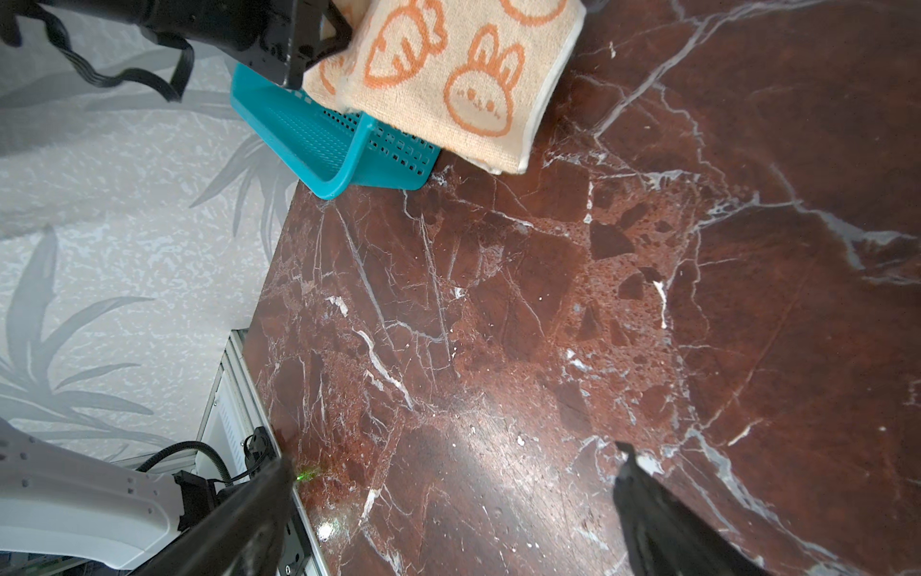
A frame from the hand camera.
Against the blue basket at pixel [372, 162], is the towel at pixel [452, 68] down or up in the picture?
Options: up | down
up

As pictured, are the gripper fingers to the right or the left of the blue basket at pixel [372, 162]?
Options: left | right
right

